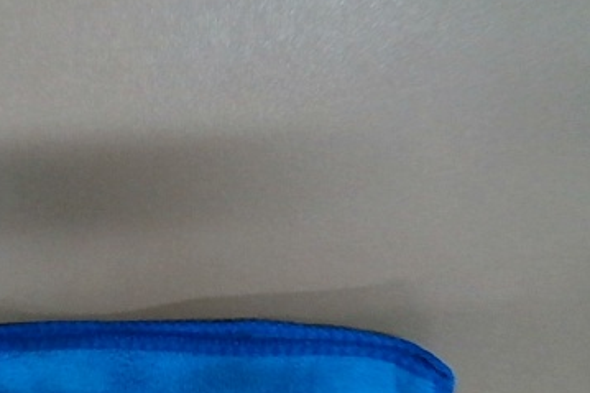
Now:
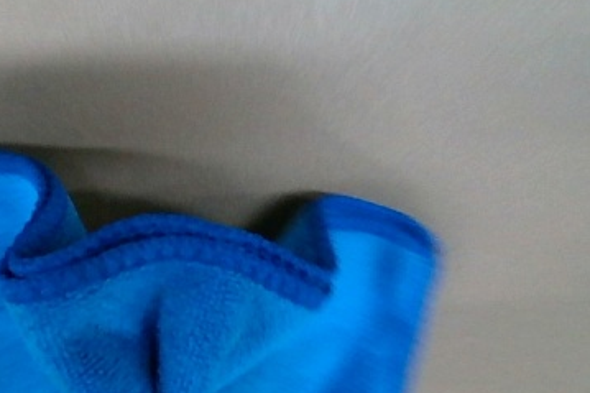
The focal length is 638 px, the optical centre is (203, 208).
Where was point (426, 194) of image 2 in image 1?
[256, 230]
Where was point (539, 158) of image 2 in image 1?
[352, 190]
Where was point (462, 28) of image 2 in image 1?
[263, 82]
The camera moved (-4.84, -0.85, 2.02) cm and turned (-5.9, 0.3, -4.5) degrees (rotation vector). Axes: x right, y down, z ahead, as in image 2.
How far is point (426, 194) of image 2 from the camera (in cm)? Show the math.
In image 1: (256, 230)
Lens distortion: small
Without the rotation = (256, 230) rotated by (5.9, -0.3, 4.5) degrees = (253, 168)
Disparity in x = 253 - 426 = -173 px
Pixels from centre = 253 - 203 = 50 px
Depth = (focal length * move right - pixels from centre * move ahead) / disparity = (638 * (-4.84) - 50 * 2.02) / (-173) = (-3087.92 - 101) / (-173) = -3188.92 / (-173) = 18.4 cm
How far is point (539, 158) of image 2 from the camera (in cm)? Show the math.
In image 1: (352, 190)
Lens distortion: small
Without the rotation = (352, 190) rotated by (5.9, -0.3, 4.5) degrees = (353, 136)
Disparity in x = 353 - 539 = -186 px
Pixels from centre = 353 - 203 = 150 px
Depth = (focal length * move right - pixels from centre * move ahead) / disparity = (638 * (-4.84) - 150 * 2.02) / (-186) = (-3087.92 - 303) / (-186) = -3390.92 / (-186) = 18.2 cm
